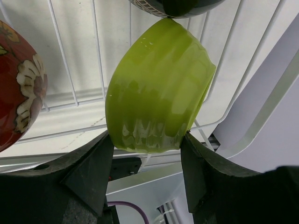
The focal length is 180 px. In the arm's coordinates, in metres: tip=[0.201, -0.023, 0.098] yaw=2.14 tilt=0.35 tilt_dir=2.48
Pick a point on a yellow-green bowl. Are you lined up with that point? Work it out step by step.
Yellow-green bowl: pixel (159, 89)
Going straight down, the gripper lands at: (146, 133)
Error right in the image: about 0.004 m
Error up in the image: about 0.053 m
Image right, in the arm's axes = (cos(yaw), sin(yaw)) = (cos(2.14), sin(2.14)) = (-0.539, 0.842)
Image up, in the arm's axes = (-sin(yaw), cos(yaw)) = (-0.842, -0.539)
Move = error right * image right + error up * image up = 0.004 * (-0.539, 0.842) + 0.053 * (-0.842, -0.539) = (-0.047, -0.025) m
Target = tip + move = (0.201, -0.023) + (-0.047, -0.025) = (0.154, -0.048) m
Length of the move = sqrt((-0.047)^2 + (-0.025)^2) = 0.053 m
Lined up (within 0.02 m)? 0.053 >= 0.02, so no
